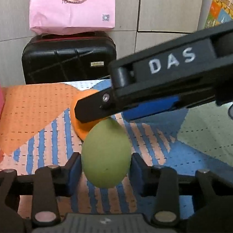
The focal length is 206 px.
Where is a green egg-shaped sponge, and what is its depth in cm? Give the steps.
Pixel: (105, 160)
Edge pixels: (82, 149), (131, 156)
Span in the image = sqrt((131 - 82)**2 + (156 - 149)**2) = 49 px
Physical span ~ 3.6 cm
Depth = focal length * physical span / span in the image = 206 * 3.6 / 49 = 15.1 cm
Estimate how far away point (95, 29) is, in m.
0.72
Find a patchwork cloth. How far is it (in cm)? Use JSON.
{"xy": [36, 116], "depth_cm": 21.7}
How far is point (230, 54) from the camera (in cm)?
6.7
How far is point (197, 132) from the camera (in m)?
0.21
